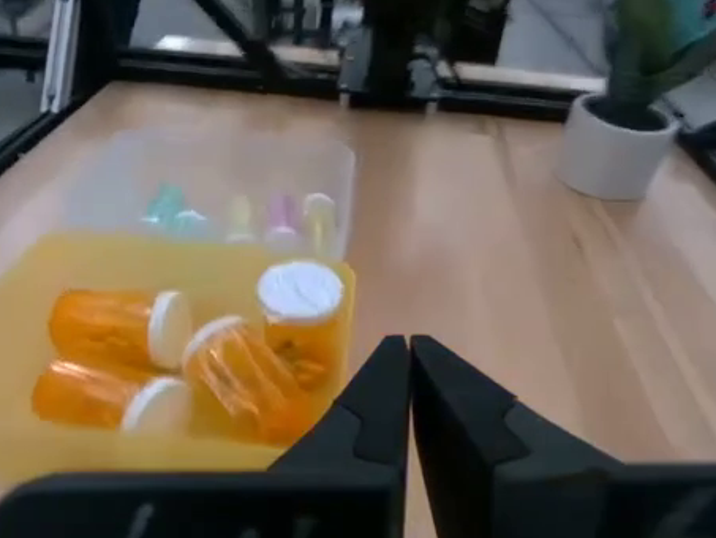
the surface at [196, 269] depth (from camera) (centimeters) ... 32.1
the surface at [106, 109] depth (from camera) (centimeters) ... 57.8
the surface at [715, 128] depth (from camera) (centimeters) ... 62.0
